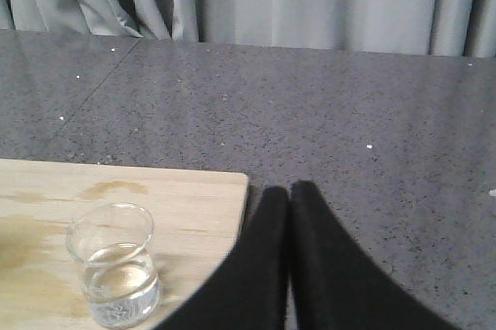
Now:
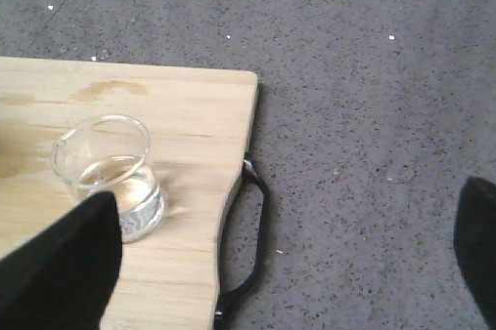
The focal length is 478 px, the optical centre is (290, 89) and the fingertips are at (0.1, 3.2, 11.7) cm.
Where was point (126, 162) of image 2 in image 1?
[129, 249]
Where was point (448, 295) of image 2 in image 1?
out of view
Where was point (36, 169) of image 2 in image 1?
[41, 260]
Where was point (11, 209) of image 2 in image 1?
[15, 297]
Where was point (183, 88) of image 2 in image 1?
[180, 188]
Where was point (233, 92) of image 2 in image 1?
[226, 191]
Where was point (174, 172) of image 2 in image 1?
[169, 263]
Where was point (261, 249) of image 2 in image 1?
out of view
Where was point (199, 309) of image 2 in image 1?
out of view
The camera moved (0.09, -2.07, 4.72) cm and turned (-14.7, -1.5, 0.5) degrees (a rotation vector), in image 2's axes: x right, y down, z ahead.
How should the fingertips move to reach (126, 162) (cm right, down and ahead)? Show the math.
Match in image 1: (129, 249)
Lens distortion: small
Without the rotation = (129, 249) rotated by (14.7, 1.5, -0.5) degrees = (151, 121)
Parallax in y = 121 − 162 = -41 px
Pixels from centre = 121 − 89 = 32 px
Depth = (focal length × move down − pixels from centre × move ahead) / parallax = (478 × (-2.07) − 32 × 4.72) / (-41) = (-989.46 − 151.04) / (-41) = -1140.5 / (-41) = 27.8 cm
Right of the camera = (x − centre x) × depth / focal length = (126 − 290) × 27.8 / 478 = -9.5 cm
Down from the camera = (y − centre y) × depth / focal length = (162 − 89) × 27.8 / 478 = 4.2 cm
From the fingertips = (right, down, depth) − fingertips = (-9.5, 4.2, 27.8) − (0.1, 3.2, 11.7) = (-9.6, 1.0, 16.1) cm
Is that point where the fingertips would close? no
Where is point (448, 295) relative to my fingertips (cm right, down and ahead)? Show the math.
Match in image 1: out of view, so can't triangulate
Depth by eye ≈ 27.4 cm
Right of the camera = (x − centre x) × depth / focal length = (448 − 290) × 27.4 / 478 = 9.1 cm
Down from the camera = (y − centre y) × depth / focal length = (295 − 89) × 27.4 / 478 = 11.8 cm
From the fingertips = (right, down, depth) − fingertips = (9.1, 11.8, 27.4) − (0.1, 3.2, 11.7) = (9.0, 8.6, 15.7) cm
Is that point where the fingertips would close? no
